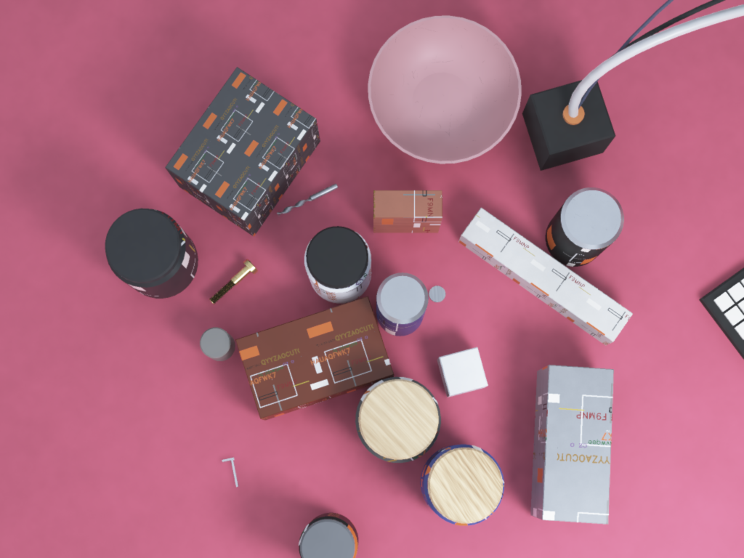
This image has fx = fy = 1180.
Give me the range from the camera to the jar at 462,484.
1.19 m.
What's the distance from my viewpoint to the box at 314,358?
1.27 m.
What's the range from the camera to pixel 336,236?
1.23 m.
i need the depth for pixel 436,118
1.37 m.
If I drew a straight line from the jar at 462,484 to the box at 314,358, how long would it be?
0.21 m.
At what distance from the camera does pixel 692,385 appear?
1.32 m.
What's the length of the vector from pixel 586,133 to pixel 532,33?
0.17 m.
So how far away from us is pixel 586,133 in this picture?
1.29 m.
